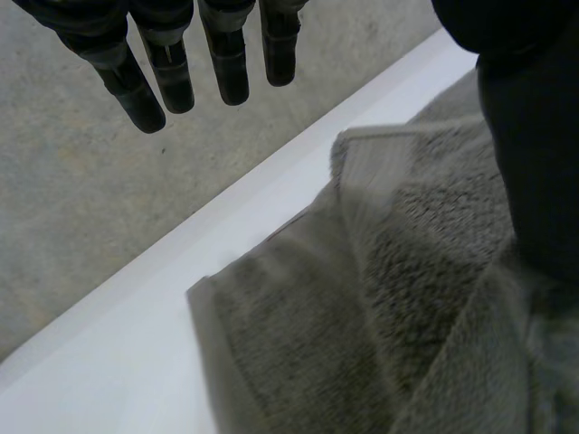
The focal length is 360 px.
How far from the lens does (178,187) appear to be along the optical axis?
0.53 metres

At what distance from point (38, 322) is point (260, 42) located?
513mm

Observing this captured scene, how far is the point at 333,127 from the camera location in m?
0.48

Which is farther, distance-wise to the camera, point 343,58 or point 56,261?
point 343,58

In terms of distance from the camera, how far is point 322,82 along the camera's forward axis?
1.969 ft

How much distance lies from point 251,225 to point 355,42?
17.84 inches

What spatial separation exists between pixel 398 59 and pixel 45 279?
0.68 m

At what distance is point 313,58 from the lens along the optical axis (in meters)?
0.59

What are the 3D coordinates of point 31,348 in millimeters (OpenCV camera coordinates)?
(-310, 154, 421)

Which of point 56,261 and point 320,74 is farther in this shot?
point 320,74

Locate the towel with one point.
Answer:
(407,298)

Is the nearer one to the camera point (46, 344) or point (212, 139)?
point (46, 344)

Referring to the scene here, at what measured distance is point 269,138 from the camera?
1.886 ft

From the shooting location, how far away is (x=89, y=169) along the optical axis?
1.568 ft

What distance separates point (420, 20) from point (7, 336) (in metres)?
0.84

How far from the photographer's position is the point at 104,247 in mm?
498

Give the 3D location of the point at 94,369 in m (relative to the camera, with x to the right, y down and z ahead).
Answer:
(-0.146, 0.111, 0.262)

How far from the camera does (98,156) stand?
0.48 m
